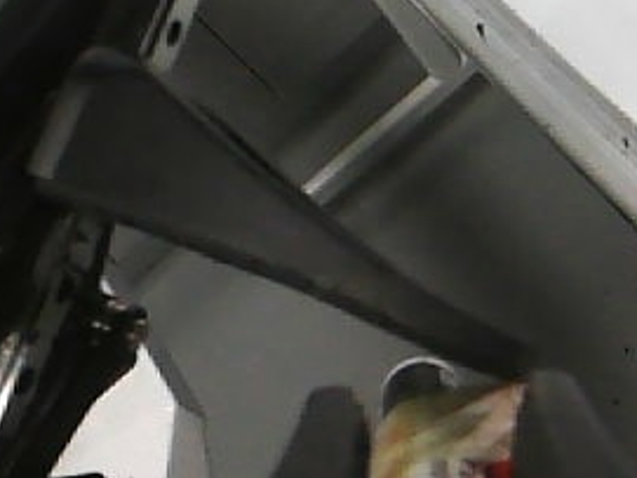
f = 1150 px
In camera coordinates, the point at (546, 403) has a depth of 0.10 m.
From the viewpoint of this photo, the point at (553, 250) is 1.31 m away.
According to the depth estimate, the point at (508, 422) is 0.10 m from the camera.
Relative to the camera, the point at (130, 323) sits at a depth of 0.21 m.
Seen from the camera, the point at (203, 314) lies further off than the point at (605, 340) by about 0.30 m.
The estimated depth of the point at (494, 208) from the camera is 1.36 m.
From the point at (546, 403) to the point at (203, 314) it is 1.46 m.
